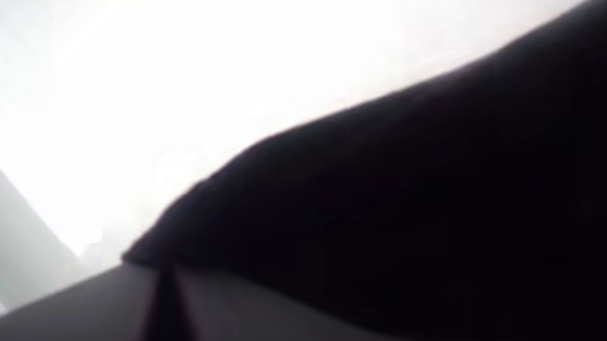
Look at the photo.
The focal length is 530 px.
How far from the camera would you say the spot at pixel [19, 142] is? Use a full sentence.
Seen from the camera, the spot at pixel [19, 142] lies at a depth of 70.5 cm.
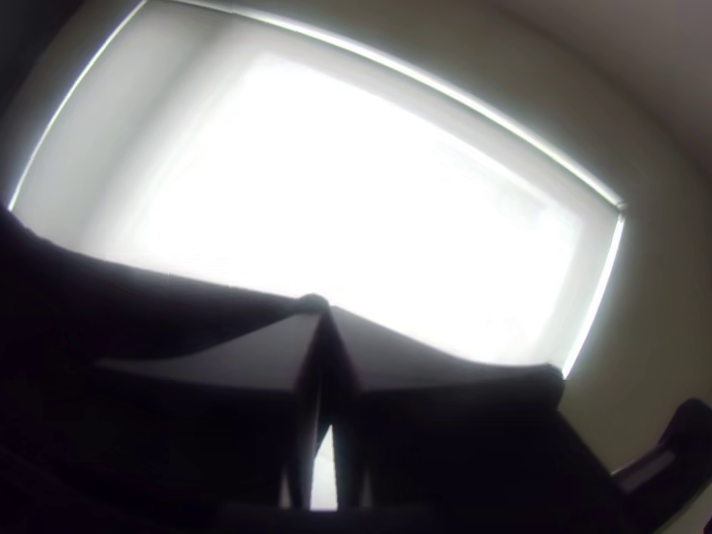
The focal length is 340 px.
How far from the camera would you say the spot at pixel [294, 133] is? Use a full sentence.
Seen from the camera, the spot at pixel [294, 133] lies at a depth of 77.9 cm.
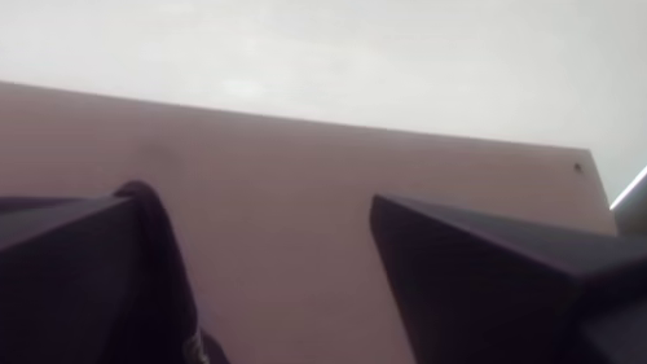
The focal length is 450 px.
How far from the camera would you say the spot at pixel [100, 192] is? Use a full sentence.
Seen from the camera, the spot at pixel [100, 192] lies at a depth of 23.7 cm.
